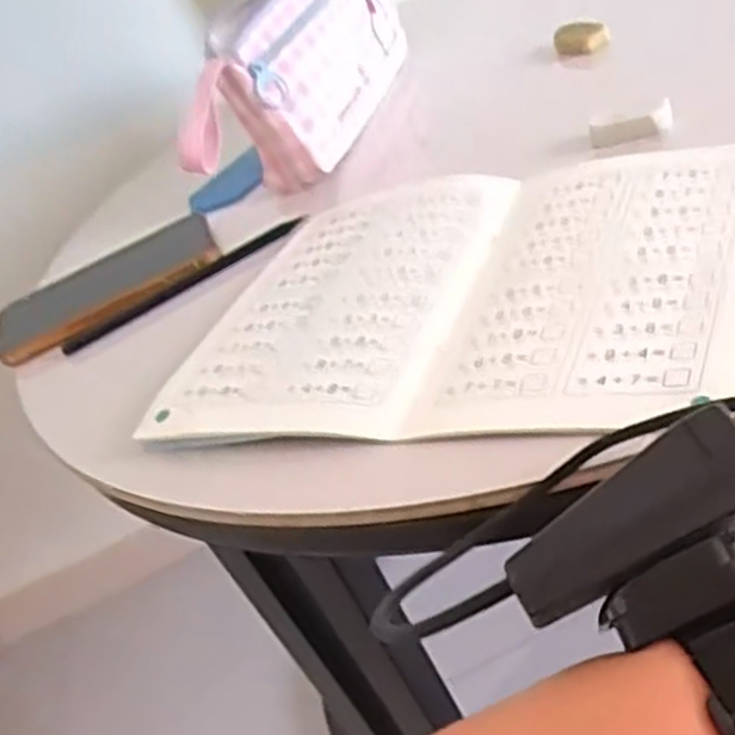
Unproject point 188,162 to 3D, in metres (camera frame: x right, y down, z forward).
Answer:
(-0.096, -0.111, 0.575)

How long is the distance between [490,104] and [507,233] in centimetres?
37.3

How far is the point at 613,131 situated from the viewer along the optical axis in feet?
1.696

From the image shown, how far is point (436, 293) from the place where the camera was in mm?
457

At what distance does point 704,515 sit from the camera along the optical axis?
200mm

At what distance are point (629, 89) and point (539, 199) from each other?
141 mm

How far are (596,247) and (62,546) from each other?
3.280ft

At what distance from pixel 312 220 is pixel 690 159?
0.760ft

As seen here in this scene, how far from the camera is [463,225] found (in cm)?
50.2

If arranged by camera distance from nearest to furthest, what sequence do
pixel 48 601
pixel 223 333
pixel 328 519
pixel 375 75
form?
1. pixel 328 519
2. pixel 223 333
3. pixel 375 75
4. pixel 48 601

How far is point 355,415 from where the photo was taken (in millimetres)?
408

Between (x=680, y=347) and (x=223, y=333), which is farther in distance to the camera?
(x=223, y=333)

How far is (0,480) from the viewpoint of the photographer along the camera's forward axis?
3.997ft

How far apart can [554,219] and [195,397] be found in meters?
0.200

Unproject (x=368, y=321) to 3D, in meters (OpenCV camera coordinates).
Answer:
(0.003, -0.019, 0.456)

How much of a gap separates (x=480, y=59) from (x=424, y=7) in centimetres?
5.9

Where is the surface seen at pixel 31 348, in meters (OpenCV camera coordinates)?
(-0.202, -0.005, 0.619)

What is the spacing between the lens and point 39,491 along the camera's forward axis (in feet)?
4.063

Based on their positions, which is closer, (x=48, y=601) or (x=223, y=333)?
(x=223, y=333)

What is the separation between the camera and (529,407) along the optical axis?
364mm

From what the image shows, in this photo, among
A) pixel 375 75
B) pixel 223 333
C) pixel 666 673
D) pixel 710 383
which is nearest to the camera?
pixel 666 673

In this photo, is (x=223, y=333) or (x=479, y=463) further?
(x=223, y=333)

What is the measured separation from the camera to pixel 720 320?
1.175ft
